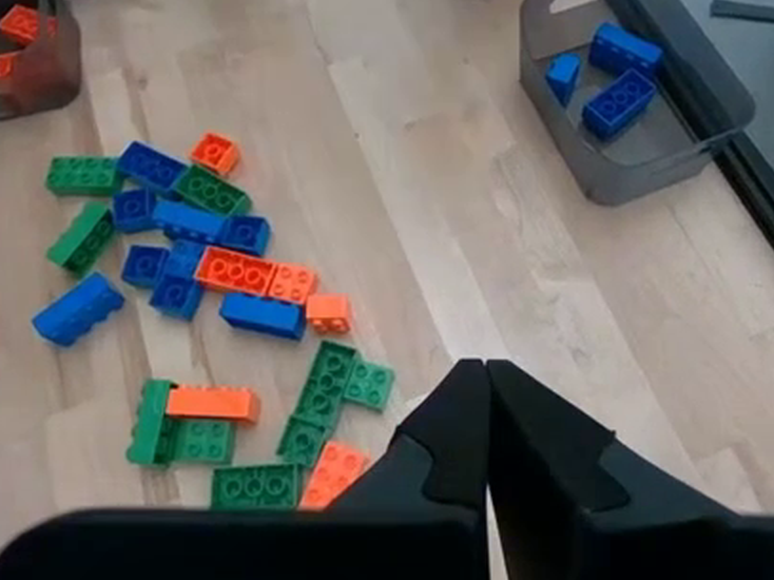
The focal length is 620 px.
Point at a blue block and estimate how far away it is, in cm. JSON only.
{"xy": [92, 299], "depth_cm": 50.6}
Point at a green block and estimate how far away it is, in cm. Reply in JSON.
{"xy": [261, 487], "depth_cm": 45.9}
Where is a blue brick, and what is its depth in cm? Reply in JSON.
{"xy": [147, 164], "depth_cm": 56.3}
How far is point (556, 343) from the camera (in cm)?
51.1
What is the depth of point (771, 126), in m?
1.548
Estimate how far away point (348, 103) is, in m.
0.610
